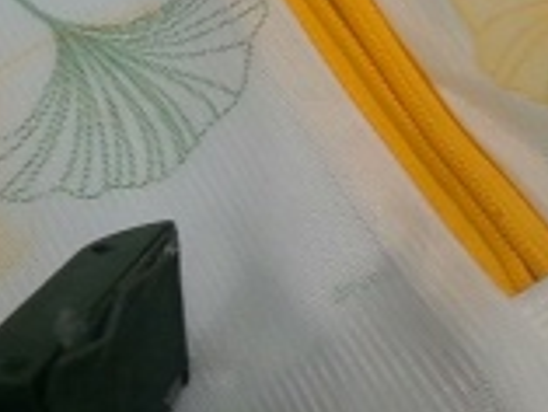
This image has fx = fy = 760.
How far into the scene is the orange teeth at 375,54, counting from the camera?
Roughly 12.0 centimeters.
